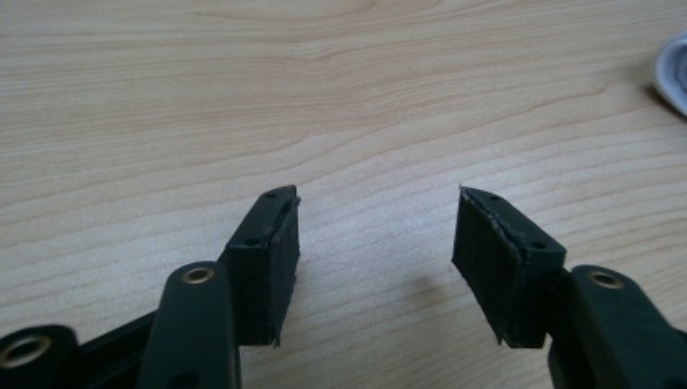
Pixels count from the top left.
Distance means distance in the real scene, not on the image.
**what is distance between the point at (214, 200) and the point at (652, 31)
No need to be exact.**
Roughly 27 cm

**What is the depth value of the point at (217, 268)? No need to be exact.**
Roughly 7 cm

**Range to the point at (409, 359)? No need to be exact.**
Roughly 10 cm

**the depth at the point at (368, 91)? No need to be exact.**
Roughly 16 cm

